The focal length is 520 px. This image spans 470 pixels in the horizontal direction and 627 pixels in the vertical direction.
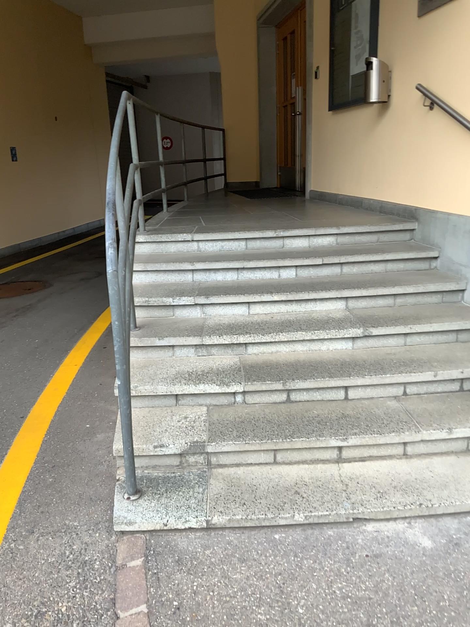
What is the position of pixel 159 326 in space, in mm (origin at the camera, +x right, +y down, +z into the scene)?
(-438, 112, 3043)

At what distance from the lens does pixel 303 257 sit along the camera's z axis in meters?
3.55

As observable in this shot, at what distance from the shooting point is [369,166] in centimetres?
446

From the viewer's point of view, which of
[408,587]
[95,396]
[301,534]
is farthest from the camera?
[95,396]

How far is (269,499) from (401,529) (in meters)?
0.53

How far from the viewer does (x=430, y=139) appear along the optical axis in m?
3.51

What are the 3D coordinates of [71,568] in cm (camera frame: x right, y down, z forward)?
(-61, 99, 196)

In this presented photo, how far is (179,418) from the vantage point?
254 centimetres

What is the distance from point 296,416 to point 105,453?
1.01 meters

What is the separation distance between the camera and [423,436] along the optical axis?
240 cm

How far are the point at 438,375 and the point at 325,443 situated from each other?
2.53 ft

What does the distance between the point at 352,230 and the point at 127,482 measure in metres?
2.58

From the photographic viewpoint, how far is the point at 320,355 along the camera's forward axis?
9.34ft

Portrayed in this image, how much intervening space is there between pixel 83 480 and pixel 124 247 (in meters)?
1.41

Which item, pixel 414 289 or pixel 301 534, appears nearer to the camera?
pixel 301 534

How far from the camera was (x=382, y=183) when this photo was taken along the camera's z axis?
4273 mm

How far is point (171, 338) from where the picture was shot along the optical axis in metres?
2.96

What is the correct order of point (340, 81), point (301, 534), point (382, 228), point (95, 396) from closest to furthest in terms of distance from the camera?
point (301, 534), point (95, 396), point (382, 228), point (340, 81)

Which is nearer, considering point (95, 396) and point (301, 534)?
point (301, 534)

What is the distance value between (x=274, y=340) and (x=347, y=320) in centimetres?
47

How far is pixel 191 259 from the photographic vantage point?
3506 mm

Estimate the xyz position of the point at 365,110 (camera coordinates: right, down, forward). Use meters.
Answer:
(1.12, -1.68, 4.46)

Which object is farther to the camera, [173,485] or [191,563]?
[173,485]
